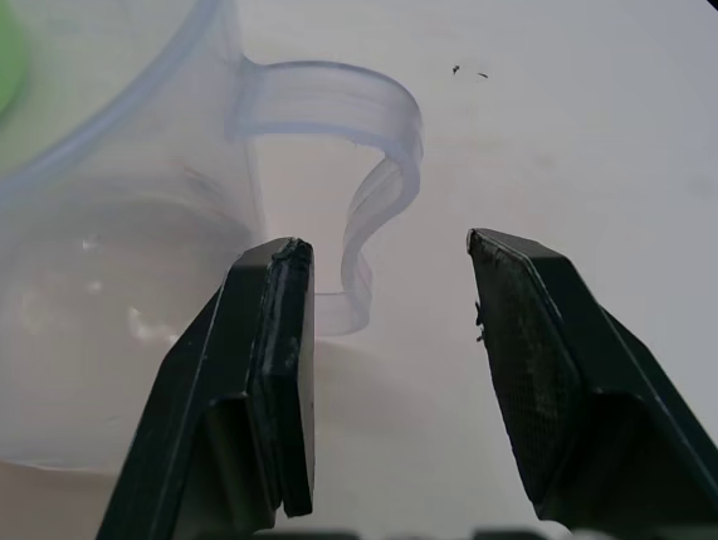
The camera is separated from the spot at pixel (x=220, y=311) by 6.6 cm.
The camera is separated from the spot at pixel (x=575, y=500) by 6.7 cm.
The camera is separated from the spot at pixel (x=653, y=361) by 6.5 cm.
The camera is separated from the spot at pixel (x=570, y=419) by 6.1 cm.
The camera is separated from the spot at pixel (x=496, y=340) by 8.5 cm.
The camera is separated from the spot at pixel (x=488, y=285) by 8.9 cm.
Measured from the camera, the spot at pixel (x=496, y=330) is 8.4 cm away.
